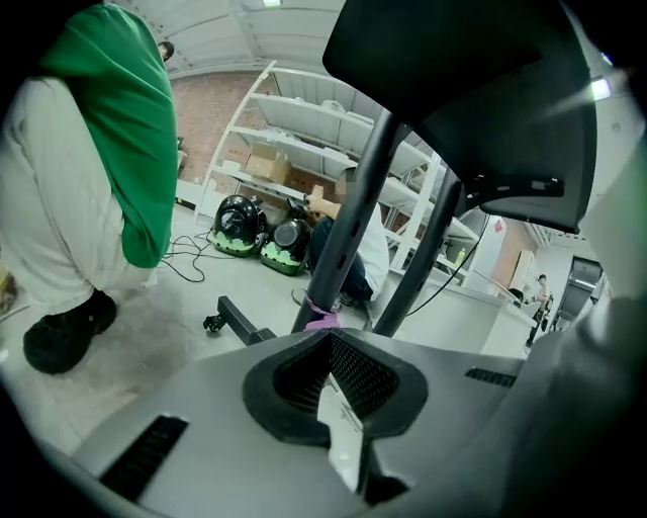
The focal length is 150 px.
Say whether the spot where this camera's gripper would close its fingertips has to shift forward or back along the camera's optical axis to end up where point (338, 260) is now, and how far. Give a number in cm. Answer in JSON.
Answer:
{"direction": "forward", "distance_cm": 10.4}

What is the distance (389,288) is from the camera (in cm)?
85.7

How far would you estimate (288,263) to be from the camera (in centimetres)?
99.3

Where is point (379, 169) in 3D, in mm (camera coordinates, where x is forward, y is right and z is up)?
(194, 76, 122)

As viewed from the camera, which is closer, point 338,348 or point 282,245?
point 338,348

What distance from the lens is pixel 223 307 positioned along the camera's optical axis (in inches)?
14.53

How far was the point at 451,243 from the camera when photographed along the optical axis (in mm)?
1764

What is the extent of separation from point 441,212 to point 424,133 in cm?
16.3

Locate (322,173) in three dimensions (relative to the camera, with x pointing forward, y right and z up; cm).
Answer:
(166.2, -3.7, 96.0)

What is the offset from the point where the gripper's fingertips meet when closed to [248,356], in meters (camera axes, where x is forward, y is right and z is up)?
(-0.044, -0.048, 0.001)

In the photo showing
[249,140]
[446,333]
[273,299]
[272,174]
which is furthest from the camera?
[249,140]

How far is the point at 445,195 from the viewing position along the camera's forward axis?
266 millimetres

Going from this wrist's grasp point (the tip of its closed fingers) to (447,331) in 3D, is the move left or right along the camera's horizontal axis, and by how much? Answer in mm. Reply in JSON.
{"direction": "right", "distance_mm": 381}

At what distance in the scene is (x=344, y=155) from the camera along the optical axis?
112.6 centimetres

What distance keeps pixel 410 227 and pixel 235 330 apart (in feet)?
4.63

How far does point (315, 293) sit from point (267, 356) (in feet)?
0.53

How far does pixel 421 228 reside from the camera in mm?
1875

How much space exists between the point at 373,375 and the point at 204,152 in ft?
9.26

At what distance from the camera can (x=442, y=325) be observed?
0.41m

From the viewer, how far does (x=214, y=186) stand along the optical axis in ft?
5.60

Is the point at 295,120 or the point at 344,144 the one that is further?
the point at 344,144

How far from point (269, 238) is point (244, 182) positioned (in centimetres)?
111.0

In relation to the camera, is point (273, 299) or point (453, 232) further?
point (453, 232)

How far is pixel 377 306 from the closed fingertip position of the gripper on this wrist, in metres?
0.87

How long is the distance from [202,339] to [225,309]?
0.12 metres

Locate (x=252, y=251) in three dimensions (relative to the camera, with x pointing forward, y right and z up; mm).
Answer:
(1031, -528, 30)

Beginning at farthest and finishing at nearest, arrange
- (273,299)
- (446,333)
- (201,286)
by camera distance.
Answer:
1. (273,299)
2. (201,286)
3. (446,333)
